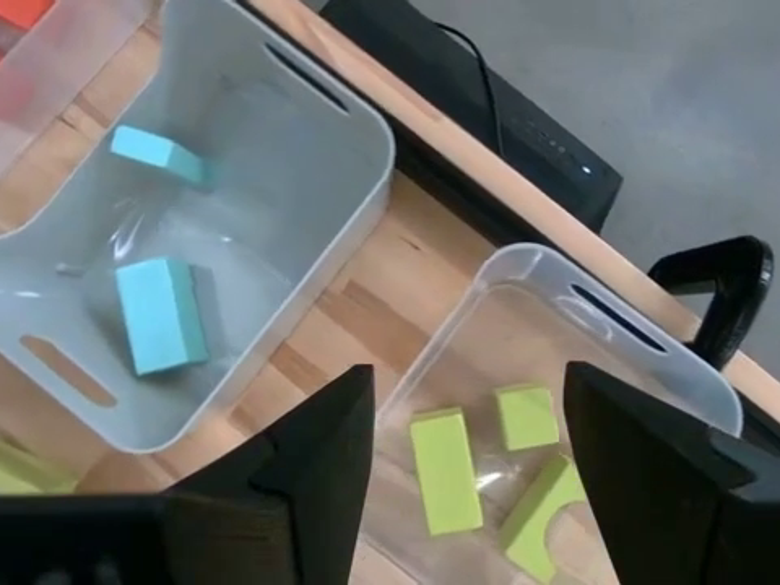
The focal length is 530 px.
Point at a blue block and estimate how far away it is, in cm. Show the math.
Pixel: (153, 281)
Endpoints: (150, 261), (172, 366)
Size in pixels = √((172 - 150)² + (366 - 261)²) = 107 px
Real size ≈ 6.0 cm
Distance from the camera = focal length × real size / size in pixels = 530 × 6.0 / 107 = 29.7 cm
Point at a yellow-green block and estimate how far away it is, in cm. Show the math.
Pixel: (436, 429)
Endpoints: (434, 411), (456, 529)
Size in pixels = √((456 - 434)² + (529 - 411)²) = 120 px
Real size ≈ 6.3 cm
Distance from the camera = focal length × real size / size in pixels = 530 × 6.3 / 120 = 27.8 cm
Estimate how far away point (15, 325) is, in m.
0.257
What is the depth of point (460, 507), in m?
0.280
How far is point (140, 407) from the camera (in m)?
0.273
